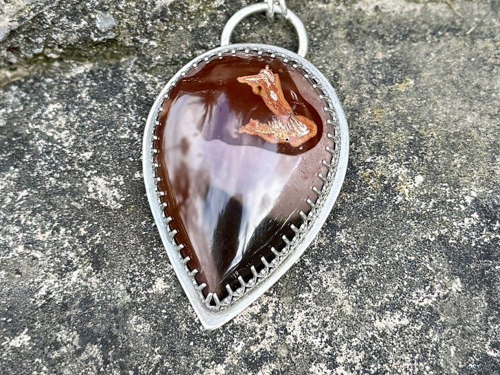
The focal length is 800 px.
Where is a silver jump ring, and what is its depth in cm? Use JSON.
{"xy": [257, 11], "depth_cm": 12.2}
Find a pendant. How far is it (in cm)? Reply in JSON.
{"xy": [241, 168], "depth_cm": 11.4}
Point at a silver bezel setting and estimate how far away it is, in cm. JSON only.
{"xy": [300, 229], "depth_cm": 11.4}
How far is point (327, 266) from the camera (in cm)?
11.3
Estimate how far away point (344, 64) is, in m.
0.122
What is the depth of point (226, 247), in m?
0.114
